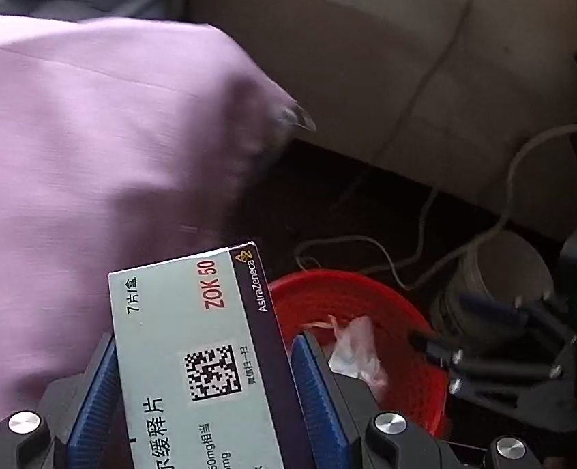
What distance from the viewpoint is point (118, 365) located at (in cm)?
10.2

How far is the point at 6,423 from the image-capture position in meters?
0.065

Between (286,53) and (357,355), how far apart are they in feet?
2.714

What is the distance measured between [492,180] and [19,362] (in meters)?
1.225

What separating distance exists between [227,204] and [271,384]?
0.384 ft

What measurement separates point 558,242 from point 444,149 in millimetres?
549

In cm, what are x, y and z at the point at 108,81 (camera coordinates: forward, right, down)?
(19.2, -9.0, -8.0)

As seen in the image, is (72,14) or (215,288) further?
(72,14)

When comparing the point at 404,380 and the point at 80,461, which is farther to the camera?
the point at 404,380

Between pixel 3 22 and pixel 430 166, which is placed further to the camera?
pixel 430 166

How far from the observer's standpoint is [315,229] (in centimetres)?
116.7

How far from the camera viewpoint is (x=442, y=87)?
951 mm

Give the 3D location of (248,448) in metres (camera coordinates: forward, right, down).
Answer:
(0.090, -0.008, 0.050)

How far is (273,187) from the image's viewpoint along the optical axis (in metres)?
1.226

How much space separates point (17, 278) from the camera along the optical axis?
0.124 m

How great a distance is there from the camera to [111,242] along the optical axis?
14.4cm

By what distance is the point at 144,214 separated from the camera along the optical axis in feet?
0.516
